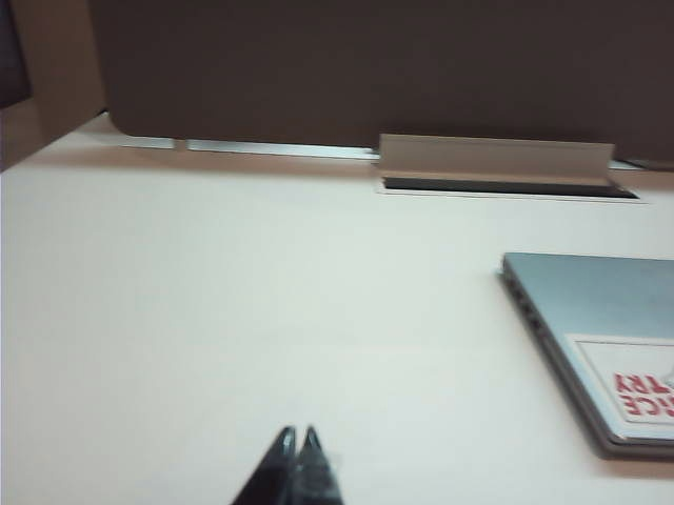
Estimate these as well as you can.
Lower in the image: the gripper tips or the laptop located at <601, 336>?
The gripper tips are lower in the image.
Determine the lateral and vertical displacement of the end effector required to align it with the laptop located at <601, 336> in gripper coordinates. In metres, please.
The in-plane displacement from the gripper axis to the laptop located at <601, 336> amounts to 0.200m right and 0.151m down.
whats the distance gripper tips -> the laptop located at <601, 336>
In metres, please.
The straight-line distance between the gripper tips and the laptop located at <601, 336> is 0.336m.
